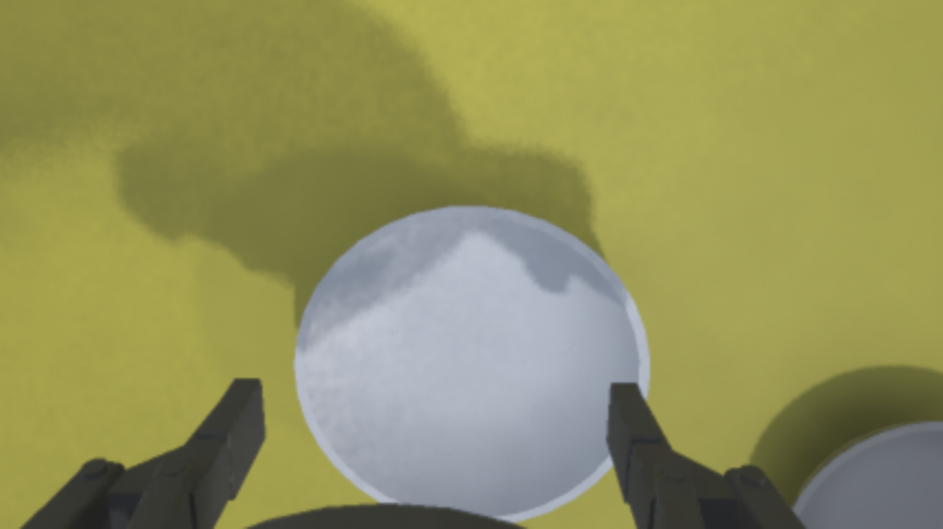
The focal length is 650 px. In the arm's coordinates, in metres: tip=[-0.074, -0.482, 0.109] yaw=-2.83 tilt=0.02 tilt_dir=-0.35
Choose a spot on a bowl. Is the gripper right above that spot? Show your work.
Bowl: pixel (469, 361)
Where the gripper would land: (450, 315)
Gap right in the picture ≈ 0.006 m
Gap up in the picture ≈ -0.017 m
Picture right, in the arm's axes = (cos(yaw), sin(yaw)) = (cos(-2.83), sin(-2.83)) = (-0.952, -0.307)
Picture up, in the arm's axes = (-sin(yaw), cos(yaw)) = (0.307, -0.952)
Move = gap right × picture right + gap up × picture up = 0.006 × (-0.952, -0.307) + (-0.017) × (0.307, -0.952) = (-0.011, 0.014) m
Goal = tip + move = (-0.074, -0.482) + (-0.011, 0.014) = (-0.085, -0.468) m
Distance to move = √((-0.011)² + 0.014²) = 0.018 m
Lined up (within 0.02 m)? 0.018 < 0.02, so yes
